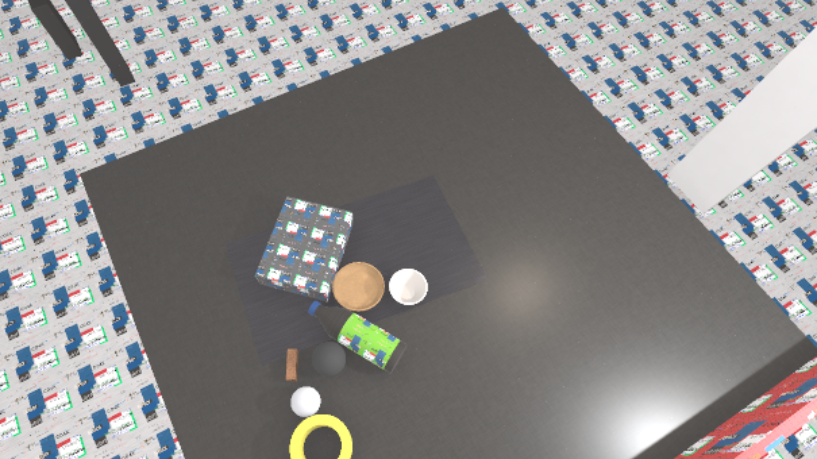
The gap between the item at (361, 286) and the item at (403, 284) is 1.5 cm.
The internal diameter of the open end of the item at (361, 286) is 10.6 cm.
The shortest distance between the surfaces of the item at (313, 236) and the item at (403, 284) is 12.0 cm.
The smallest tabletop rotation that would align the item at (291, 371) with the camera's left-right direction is 87°.
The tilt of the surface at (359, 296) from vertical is 90°.
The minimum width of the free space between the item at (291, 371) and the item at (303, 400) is 2.1 cm.
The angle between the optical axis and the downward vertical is 28°.
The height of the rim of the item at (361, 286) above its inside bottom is 1.9 cm.
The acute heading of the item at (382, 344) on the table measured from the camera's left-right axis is 30°.
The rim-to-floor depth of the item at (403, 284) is 3.7 cm.
